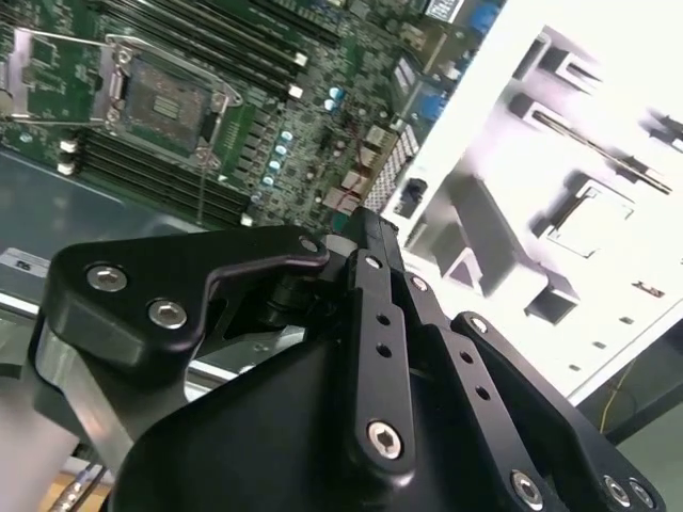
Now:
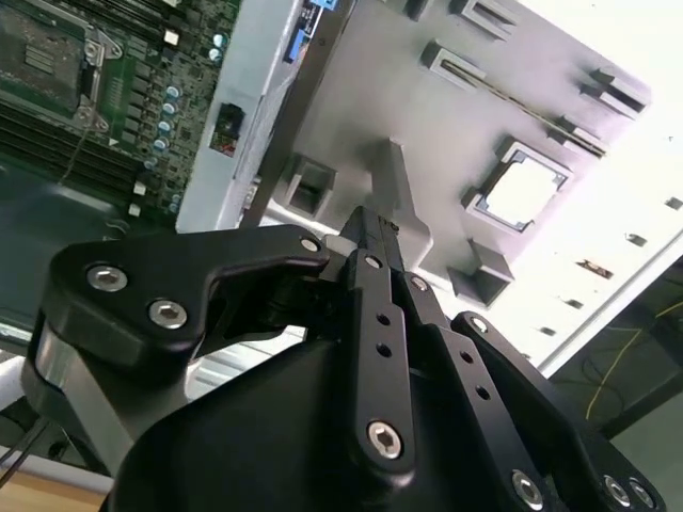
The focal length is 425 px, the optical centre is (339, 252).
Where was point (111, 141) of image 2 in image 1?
[220, 177]
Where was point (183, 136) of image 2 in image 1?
[288, 173]
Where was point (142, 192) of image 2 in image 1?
[248, 224]
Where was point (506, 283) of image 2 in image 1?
[573, 304]
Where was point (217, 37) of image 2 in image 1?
[333, 90]
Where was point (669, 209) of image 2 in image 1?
out of view
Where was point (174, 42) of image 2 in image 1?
[298, 95]
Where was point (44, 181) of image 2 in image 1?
[156, 213]
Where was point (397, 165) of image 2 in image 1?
[492, 205]
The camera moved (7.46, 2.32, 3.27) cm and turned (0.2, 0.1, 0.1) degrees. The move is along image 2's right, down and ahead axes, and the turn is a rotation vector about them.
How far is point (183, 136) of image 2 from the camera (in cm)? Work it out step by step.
Same point in image 1: (288, 173)
Lens distortion: small
Corrected for the turn = (288, 173) rotated by (-0.2, -0.1, -0.1) degrees = (287, 175)
Parallax in x = 287 - 183 = 104 px
Pixels from centre = 287 - 339 = -52 px
Depth = (focal length · move right - pixels from centre · move ahead) / parallax = (425 · 7.46 - (-52) · 3.27) / 104 = (3170.5 - (-170.04)) / 104 = 3340.54 / 104 = 32.1 cm
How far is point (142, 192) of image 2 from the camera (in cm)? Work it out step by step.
Same point in image 1: (248, 224)
Lens distortion: small
Corrected for the turn = (248, 224) rotated by (-0.2, -0.1, -0.1) degrees = (247, 226)
Parallax in x = 247 - 142 = 105 px
Pixels from centre = 247 - 339 = -92 px
Depth = (focal length · move right - pixels from centre · move ahead) / parallax = (425 · 7.46 - (-92) · 3.27) / 105 = (3170.5 - (-300.84)) / 105 = 3471.34 / 105 = 33.1 cm
